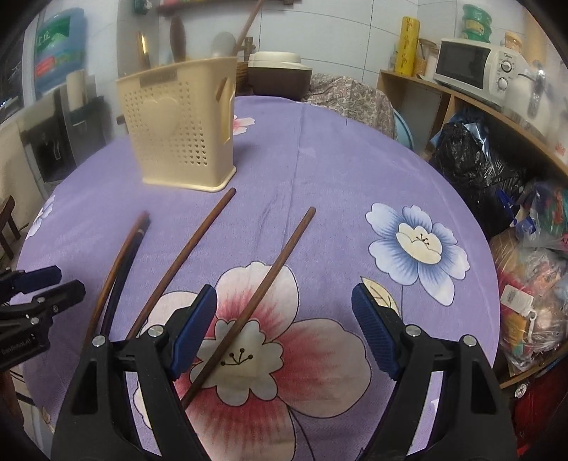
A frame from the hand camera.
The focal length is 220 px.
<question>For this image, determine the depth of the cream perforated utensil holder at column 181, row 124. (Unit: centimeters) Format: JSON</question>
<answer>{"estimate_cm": 19.2}</answer>
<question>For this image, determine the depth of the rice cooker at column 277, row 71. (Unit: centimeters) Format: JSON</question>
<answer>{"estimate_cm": 58.9}</answer>
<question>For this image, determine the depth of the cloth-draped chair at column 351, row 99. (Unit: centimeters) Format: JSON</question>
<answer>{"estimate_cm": 67.2}</answer>
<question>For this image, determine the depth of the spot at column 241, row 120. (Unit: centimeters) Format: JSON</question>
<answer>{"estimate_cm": 44.5}</answer>
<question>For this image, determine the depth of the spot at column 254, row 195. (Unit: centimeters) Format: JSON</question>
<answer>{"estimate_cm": 24.9}</answer>
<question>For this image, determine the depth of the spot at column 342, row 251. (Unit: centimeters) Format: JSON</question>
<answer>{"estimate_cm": 19.9}</answer>
